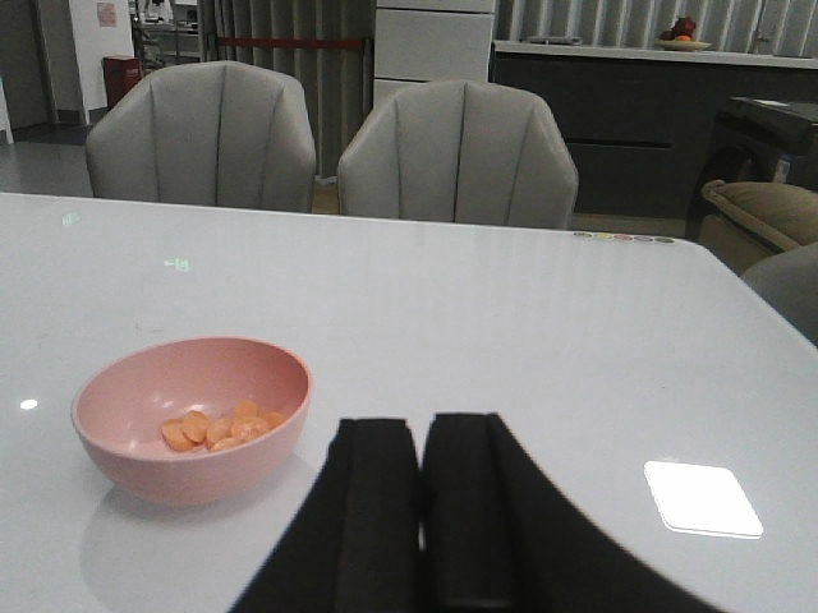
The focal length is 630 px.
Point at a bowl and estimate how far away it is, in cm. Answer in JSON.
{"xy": [211, 373], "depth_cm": 43.6}
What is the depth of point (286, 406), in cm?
42.4
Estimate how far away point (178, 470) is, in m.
0.320
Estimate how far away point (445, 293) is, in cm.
68.1
